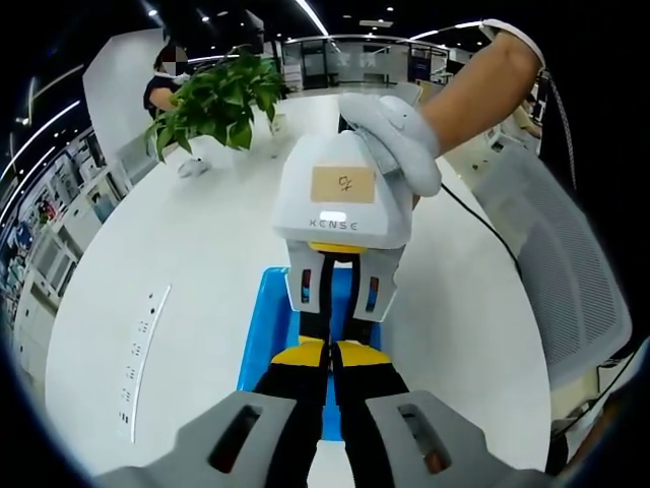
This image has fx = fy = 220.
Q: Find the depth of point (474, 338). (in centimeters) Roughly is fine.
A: Approximately 20 cm
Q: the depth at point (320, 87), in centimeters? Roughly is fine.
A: Approximately 520 cm
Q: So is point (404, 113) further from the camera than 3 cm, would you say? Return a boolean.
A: True
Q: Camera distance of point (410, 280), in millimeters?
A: Approximately 269 mm
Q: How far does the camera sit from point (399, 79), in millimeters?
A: Approximately 4668 mm
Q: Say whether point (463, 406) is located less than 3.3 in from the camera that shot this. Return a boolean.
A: False
